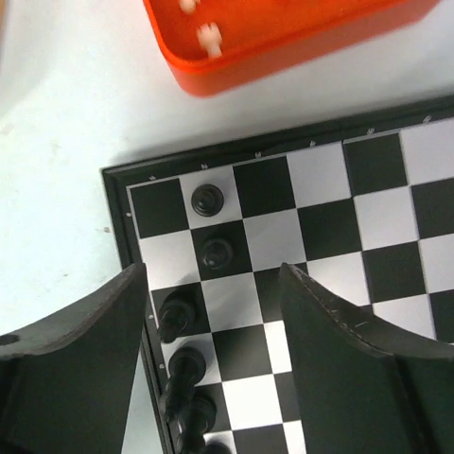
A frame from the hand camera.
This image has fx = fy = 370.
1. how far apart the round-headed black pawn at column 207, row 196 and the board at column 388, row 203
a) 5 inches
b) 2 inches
a)
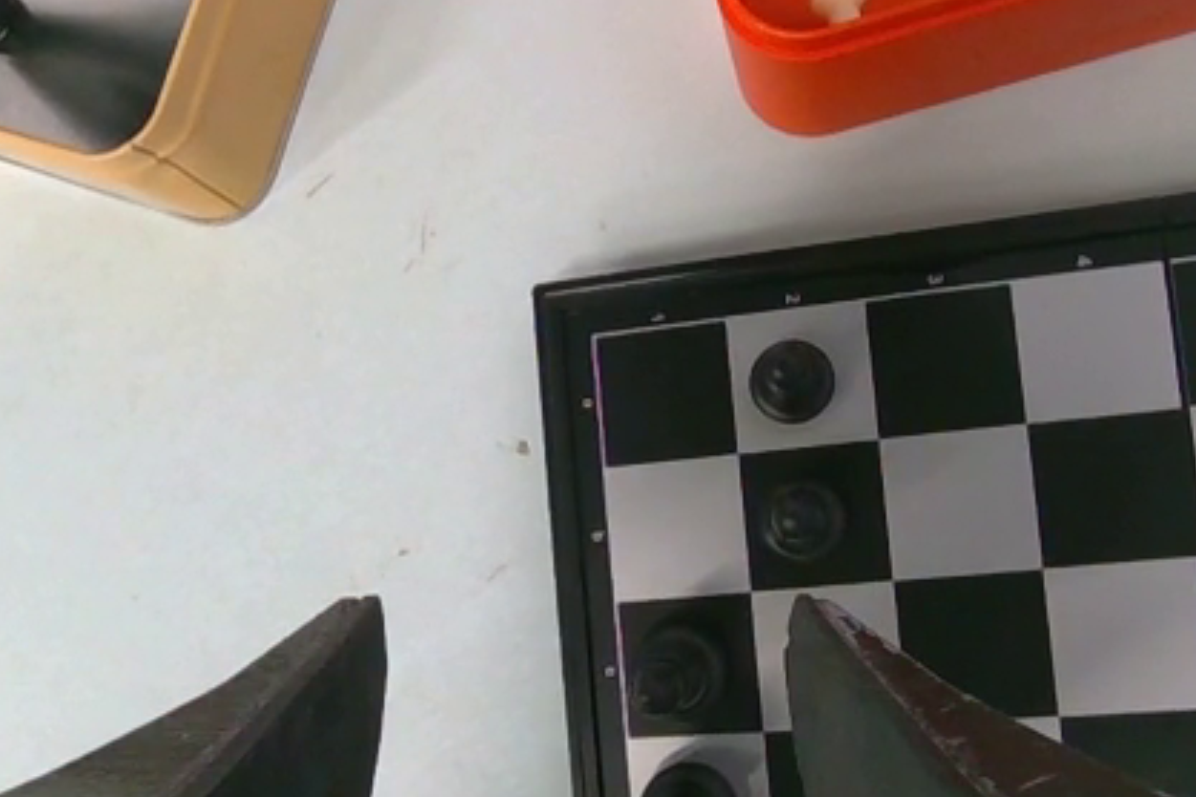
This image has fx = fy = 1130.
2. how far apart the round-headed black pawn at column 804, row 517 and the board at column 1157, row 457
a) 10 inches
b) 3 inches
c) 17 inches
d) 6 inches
b)
